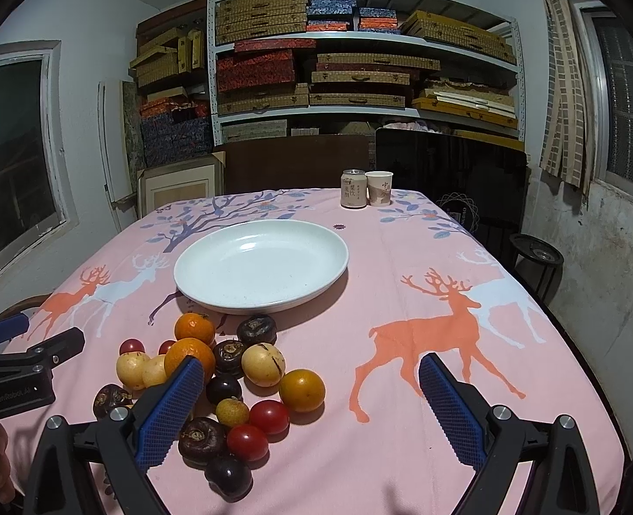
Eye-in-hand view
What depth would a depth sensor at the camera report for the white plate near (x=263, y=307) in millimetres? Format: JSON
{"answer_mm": 277}
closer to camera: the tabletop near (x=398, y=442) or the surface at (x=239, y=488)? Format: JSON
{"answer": "surface at (x=239, y=488)"}
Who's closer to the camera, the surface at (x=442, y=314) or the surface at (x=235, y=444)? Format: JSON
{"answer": "surface at (x=235, y=444)"}
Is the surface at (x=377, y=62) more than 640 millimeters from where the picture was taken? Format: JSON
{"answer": true}
